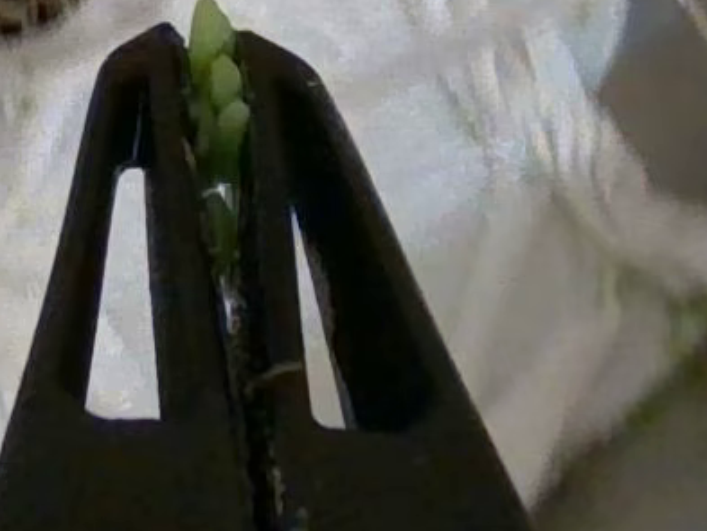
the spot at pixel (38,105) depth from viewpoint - 431 mm.
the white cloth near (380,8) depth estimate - 490 mm.
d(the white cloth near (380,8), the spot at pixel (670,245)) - 164 mm.
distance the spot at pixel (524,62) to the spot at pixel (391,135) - 68 mm.
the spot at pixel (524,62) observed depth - 515 mm.
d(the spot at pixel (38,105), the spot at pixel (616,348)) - 268 mm.
